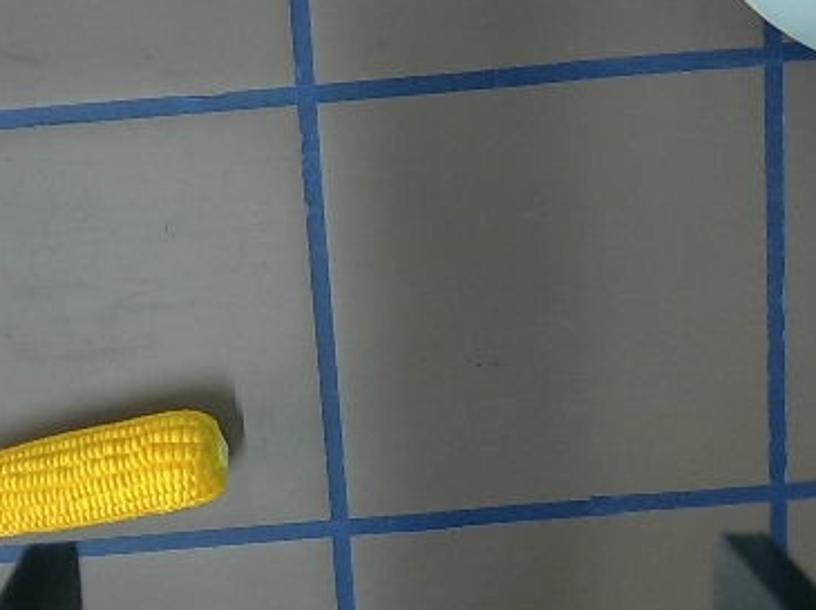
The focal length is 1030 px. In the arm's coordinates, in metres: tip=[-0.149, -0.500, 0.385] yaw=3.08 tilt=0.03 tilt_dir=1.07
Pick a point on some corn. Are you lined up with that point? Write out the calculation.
Corn: pixel (155, 465)
Spot straight below the gripper: (342, 204)
Error right in the image ≈ -0.094 m
Error up in the image ≈ -0.123 m
Image right, in the arm's axes = (cos(yaw), sin(yaw)) = (cos(3.08), sin(3.08)) = (-0.998, 0.062)
Image up, in the arm's axes = (-sin(yaw), cos(yaw)) = (-0.062, -0.998)
Move = error right * image right + error up * image up = -0.094 * (-0.998, 0.062) + (-0.123) * (-0.062, -0.998) = (0.101, 0.117) m
Target = tip + move = (-0.149, -0.500) + (0.101, 0.117) = (-0.048, -0.383) m
Distance to move = sqrt(0.101^2 + 0.117^2) = 0.155 m
Lined up (within 0.02 m)? 0.155 >= 0.02, so no
